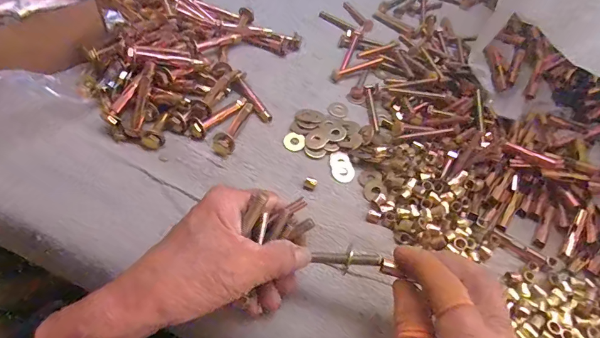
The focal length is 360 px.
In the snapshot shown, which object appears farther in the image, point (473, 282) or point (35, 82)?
point (35, 82)

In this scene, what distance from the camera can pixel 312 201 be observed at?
1.032 ft

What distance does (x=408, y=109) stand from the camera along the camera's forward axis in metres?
0.38

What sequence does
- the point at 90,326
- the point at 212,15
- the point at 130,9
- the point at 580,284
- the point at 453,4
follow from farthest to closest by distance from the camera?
the point at 453,4
the point at 212,15
the point at 130,9
the point at 580,284
the point at 90,326

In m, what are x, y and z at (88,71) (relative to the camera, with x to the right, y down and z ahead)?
(-0.198, -0.091, 0.341)

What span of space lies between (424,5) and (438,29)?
0.06 metres

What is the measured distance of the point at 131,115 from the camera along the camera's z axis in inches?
12.55

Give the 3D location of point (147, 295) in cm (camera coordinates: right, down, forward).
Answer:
(-8.2, 6.7, 19.4)

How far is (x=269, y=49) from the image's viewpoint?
42.2 cm

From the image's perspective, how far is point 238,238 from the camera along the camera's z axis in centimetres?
21.1

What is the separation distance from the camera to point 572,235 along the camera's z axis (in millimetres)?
310

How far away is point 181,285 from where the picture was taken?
0.638ft

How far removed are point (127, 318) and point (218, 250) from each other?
58 mm

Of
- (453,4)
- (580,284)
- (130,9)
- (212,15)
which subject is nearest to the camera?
(580,284)

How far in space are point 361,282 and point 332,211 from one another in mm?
63

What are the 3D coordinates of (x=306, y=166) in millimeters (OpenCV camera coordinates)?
(6, -3, 338)

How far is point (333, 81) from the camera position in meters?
0.41

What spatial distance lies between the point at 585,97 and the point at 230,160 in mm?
370

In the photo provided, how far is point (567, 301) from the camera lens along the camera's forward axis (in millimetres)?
280

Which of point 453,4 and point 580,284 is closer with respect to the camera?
point 580,284

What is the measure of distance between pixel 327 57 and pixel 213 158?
0.659 feet

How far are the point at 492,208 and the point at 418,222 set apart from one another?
0.263 feet

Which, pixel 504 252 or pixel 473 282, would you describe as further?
pixel 504 252
